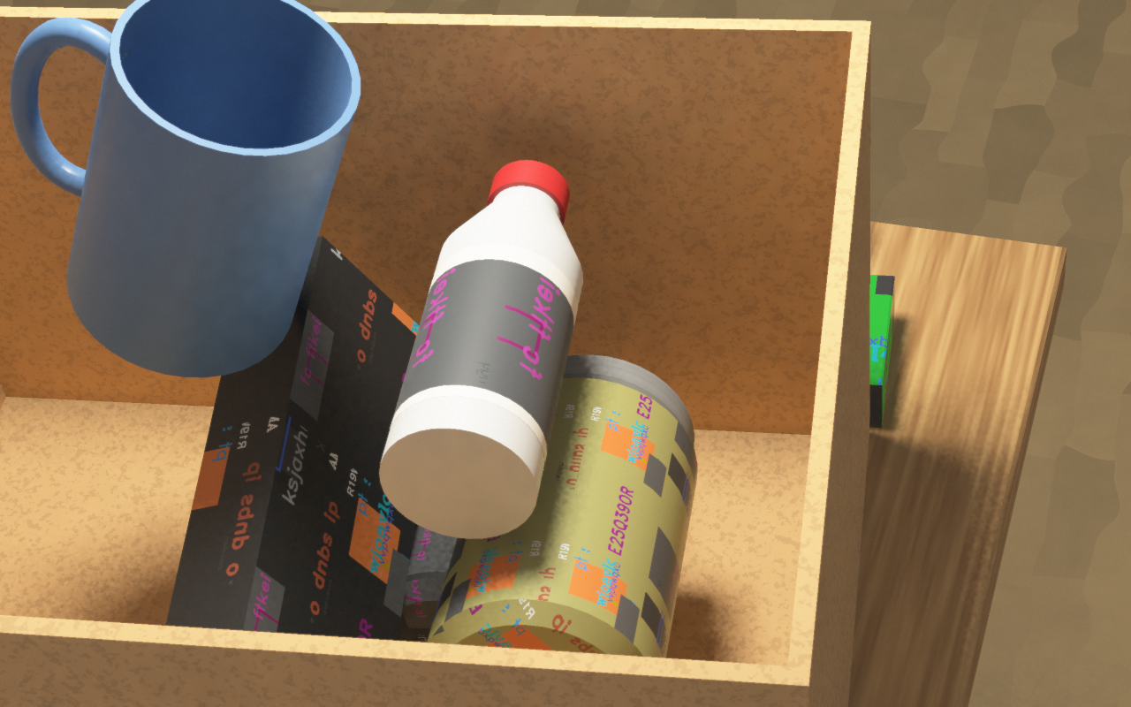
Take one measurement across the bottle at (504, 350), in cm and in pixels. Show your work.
Physical span ≈ 5.2 cm
Edges: (418, 332), (565, 364)
Apparent span = √((565 - 418)² + (364 - 332)²) = 150 px
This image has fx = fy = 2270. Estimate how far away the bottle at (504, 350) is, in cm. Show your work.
Depth = focal length × physical span / apparent span = 2270 × 5.2 / 150 = 78.7 cm
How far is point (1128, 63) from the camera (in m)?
2.259
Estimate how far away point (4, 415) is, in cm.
103.5
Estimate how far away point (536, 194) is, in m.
0.847
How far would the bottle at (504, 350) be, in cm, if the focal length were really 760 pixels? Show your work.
Depth = focal length × physical span / apparent span = 760 × 5.2 / 150 = 26.3 cm
